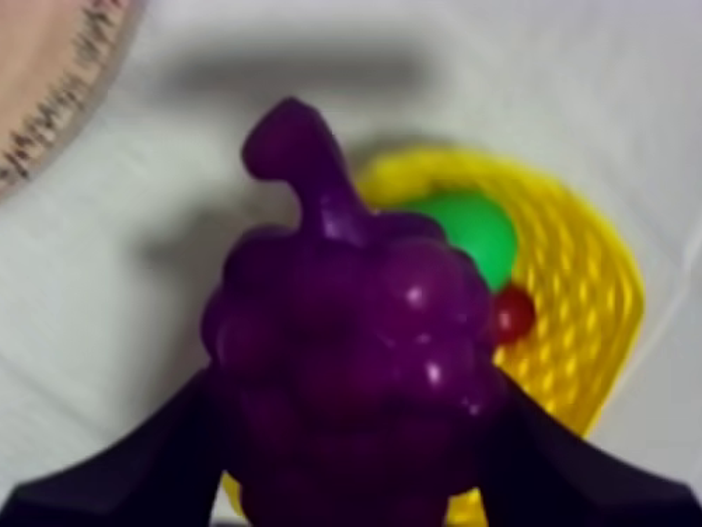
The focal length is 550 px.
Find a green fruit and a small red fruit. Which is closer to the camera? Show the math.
Green fruit: pixel (478, 230), depth: about 27.8 cm
Small red fruit: pixel (513, 314), depth: about 31.4 cm
Comparison: 27.8 < 31.4
Closer to the camera: green fruit
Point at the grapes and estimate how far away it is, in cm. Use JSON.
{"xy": [353, 330], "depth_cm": 10.0}
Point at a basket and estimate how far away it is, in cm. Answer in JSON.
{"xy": [590, 302], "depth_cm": 29.9}
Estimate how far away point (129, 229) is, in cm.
29.3
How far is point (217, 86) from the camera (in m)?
0.292
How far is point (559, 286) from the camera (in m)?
0.319
